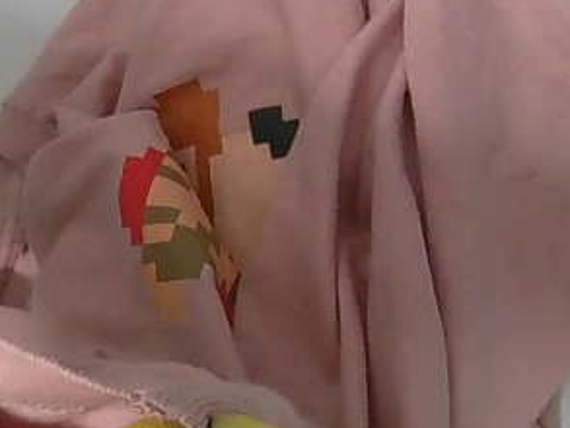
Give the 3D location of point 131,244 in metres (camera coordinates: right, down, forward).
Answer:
(-0.055, 0.011, 0.272)

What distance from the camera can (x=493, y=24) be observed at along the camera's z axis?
261 millimetres

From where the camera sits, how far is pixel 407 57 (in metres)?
0.26

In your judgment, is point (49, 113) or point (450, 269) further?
point (49, 113)

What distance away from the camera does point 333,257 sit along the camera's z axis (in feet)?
0.84

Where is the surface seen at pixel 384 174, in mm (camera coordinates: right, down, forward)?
(31, -13, 252)

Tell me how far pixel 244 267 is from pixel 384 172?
67mm

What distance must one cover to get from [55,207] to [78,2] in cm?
11.4

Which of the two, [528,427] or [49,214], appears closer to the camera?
[528,427]

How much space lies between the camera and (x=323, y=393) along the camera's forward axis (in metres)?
0.26

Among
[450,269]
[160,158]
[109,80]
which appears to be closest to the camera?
[450,269]

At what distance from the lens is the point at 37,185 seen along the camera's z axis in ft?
1.01

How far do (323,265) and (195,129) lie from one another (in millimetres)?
88

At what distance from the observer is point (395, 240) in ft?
0.81

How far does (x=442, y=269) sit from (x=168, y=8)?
154 mm

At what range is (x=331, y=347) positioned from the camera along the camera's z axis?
0.26 meters

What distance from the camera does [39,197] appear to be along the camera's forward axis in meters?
0.31

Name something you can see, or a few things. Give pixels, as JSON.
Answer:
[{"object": "shirt", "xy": [162, 393]}]
